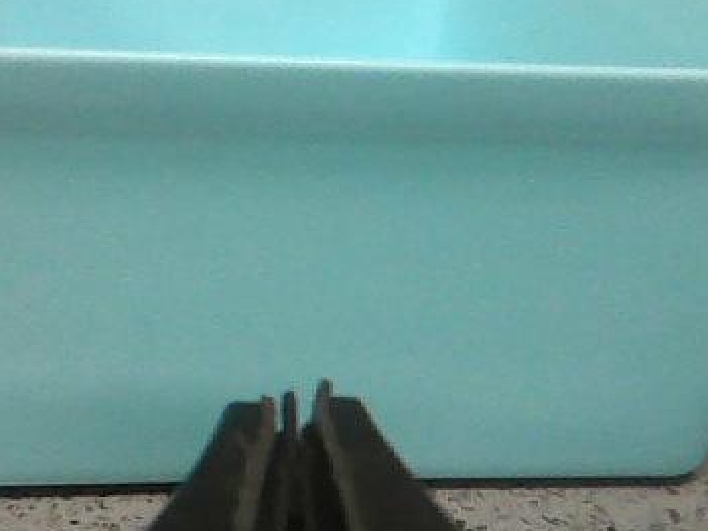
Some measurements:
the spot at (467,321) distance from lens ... 21 cm
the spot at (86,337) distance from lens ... 20 cm
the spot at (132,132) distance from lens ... 17 cm
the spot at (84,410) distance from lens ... 21 cm
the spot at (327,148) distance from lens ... 18 cm
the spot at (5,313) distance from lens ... 19 cm
